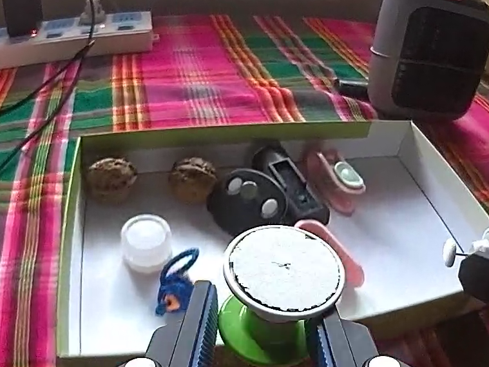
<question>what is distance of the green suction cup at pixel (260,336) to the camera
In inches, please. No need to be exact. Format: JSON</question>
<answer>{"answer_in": 4}</answer>
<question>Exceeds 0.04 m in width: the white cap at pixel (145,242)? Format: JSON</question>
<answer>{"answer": false}</answer>
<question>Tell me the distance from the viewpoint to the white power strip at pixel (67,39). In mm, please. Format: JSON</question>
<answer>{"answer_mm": 367}</answer>
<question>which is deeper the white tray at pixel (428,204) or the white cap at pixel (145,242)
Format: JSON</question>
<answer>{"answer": "white tray"}</answer>
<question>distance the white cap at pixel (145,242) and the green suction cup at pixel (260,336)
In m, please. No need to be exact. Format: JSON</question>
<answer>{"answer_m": 0.10}</answer>
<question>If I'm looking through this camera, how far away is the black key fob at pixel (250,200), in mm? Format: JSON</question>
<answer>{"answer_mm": 226}</answer>
